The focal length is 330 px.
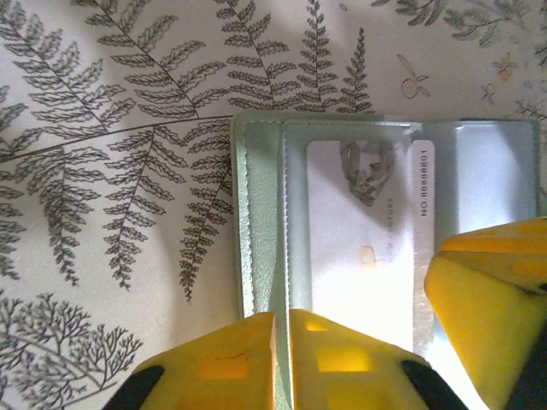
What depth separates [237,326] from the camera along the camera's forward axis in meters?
0.081

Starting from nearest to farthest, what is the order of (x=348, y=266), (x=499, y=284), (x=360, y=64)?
(x=499, y=284) → (x=348, y=266) → (x=360, y=64)

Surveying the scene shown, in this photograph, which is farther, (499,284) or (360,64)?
(360,64)

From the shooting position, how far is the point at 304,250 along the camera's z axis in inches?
3.78

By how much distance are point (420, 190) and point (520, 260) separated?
0.035 metres

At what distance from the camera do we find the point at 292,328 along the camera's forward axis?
0.259 feet

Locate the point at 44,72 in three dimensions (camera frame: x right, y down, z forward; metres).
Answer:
(-0.057, -0.033, 0.081)

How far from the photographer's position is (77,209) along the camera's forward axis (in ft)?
0.281

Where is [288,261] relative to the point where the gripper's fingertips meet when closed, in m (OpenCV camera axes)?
(0.002, -0.018, 0.001)

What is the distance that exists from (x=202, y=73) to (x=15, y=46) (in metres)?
0.045

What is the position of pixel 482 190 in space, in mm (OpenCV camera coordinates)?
(79, -6, 126)

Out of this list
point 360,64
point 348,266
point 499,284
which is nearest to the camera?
point 499,284

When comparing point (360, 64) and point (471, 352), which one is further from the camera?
point (360, 64)

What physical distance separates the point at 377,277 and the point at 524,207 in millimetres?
83

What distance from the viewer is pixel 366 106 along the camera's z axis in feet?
0.406

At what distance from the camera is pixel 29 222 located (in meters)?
0.081

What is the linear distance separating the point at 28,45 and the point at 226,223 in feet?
0.220

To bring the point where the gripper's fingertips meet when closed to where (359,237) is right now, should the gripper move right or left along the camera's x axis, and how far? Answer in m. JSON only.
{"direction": "right", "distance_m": 0.024}

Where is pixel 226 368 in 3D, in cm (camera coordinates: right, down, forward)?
(-1.0, 3.3, 6.8)

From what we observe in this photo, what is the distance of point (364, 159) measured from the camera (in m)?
0.103

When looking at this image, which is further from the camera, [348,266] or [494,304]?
[348,266]

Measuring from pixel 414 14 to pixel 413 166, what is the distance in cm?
6.7

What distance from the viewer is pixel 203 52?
3.84 inches

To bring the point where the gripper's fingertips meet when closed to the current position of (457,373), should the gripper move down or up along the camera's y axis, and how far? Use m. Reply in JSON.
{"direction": "down", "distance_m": 0.037}

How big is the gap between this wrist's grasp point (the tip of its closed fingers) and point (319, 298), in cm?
1.4

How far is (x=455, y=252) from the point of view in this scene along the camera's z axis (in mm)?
101

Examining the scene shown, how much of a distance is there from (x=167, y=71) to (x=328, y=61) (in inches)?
2.17
